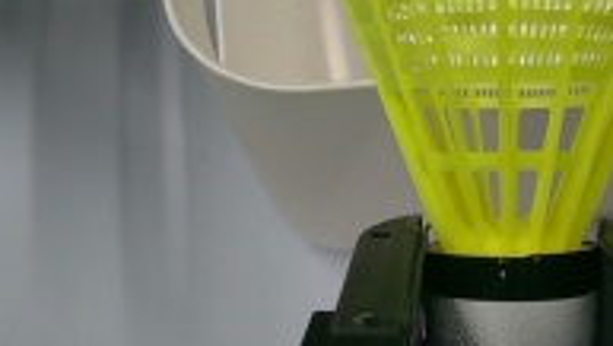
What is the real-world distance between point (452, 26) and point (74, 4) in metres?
0.339

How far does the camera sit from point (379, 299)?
0.079m

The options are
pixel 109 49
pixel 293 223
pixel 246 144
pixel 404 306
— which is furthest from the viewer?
pixel 109 49

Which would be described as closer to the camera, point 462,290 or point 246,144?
point 462,290

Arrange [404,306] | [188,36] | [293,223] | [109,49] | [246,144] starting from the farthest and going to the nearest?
[109,49], [293,223], [246,144], [188,36], [404,306]

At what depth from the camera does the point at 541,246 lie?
88 millimetres

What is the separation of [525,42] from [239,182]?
25.9 centimetres

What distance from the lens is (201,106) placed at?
35.0cm

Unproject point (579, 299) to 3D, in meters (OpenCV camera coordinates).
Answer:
(0.037, 0.017, 0.088)

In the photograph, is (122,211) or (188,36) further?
(122,211)

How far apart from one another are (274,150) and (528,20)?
0.143 metres

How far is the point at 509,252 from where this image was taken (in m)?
0.088

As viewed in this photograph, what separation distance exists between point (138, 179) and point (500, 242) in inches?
10.58

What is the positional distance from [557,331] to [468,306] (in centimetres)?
1.3

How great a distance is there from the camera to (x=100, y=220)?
1.083 feet

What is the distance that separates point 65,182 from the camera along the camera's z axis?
0.341 meters

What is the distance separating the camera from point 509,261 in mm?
86

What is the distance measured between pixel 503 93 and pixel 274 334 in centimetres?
23.4

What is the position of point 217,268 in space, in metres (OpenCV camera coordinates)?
(-0.037, 0.042, 0.313)

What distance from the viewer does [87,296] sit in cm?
31.5

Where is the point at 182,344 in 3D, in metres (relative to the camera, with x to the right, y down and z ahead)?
(-0.051, 0.073, 0.300)

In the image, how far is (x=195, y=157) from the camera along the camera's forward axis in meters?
0.338

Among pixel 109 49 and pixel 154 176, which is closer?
pixel 154 176
